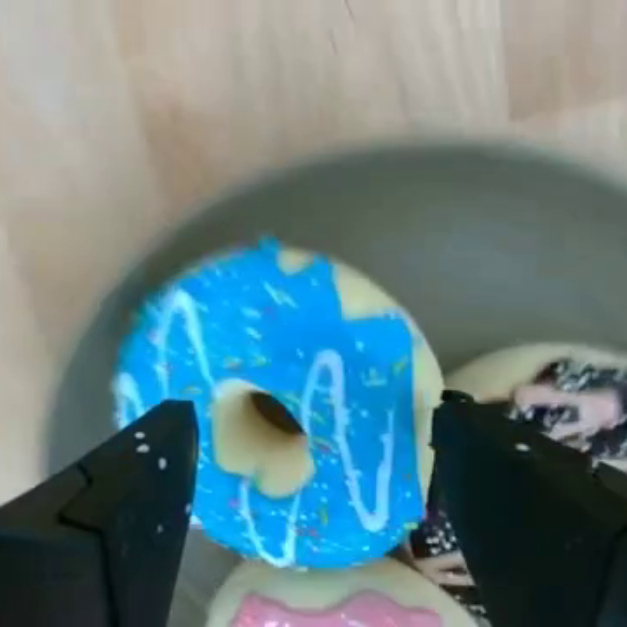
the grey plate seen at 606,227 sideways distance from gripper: 77 mm to the right.
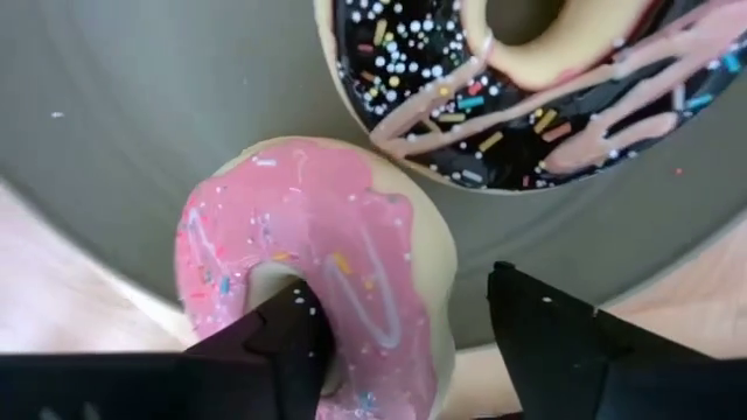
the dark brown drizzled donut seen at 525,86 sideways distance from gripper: 18 mm to the right.
